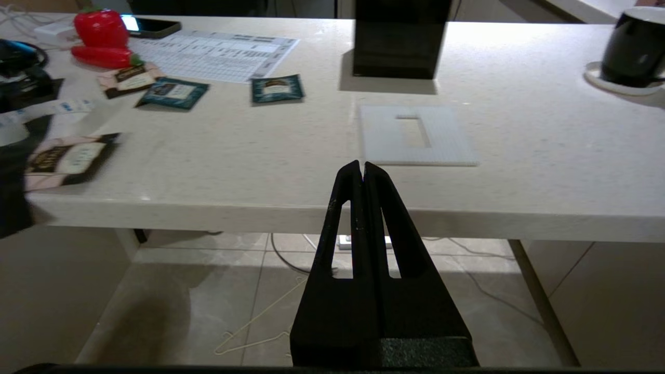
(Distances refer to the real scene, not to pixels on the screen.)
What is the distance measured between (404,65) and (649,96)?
0.37 metres

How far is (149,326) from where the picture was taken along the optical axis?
112.7 cm

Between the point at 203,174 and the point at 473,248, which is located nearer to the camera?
the point at 203,174

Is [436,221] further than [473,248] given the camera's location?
No

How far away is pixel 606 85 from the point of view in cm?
51.7

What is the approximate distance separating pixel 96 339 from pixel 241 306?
18.32 inches

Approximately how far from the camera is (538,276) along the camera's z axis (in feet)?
3.75

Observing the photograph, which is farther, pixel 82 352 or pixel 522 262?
pixel 522 262

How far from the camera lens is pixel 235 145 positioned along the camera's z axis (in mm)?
399

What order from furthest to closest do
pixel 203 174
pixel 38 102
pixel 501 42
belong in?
pixel 501 42 → pixel 38 102 → pixel 203 174

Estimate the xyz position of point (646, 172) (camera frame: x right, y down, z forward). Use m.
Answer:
(0.348, -0.024, 0.374)

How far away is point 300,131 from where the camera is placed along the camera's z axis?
0.42 meters

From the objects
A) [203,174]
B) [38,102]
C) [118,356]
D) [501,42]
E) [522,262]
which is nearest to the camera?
[203,174]

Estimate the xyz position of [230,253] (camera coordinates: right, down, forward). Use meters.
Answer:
(-0.399, 0.235, 1.336)

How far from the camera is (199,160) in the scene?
37.8 centimetres

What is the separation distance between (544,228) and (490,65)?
365mm

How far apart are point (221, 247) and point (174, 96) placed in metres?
0.98

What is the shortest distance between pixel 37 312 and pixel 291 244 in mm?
785

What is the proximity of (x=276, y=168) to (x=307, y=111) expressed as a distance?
0.416 feet

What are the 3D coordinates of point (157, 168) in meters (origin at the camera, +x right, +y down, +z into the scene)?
(-0.189, -0.027, 0.366)

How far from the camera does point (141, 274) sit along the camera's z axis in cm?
126.9

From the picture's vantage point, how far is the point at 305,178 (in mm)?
356

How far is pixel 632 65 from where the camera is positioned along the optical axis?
493 mm
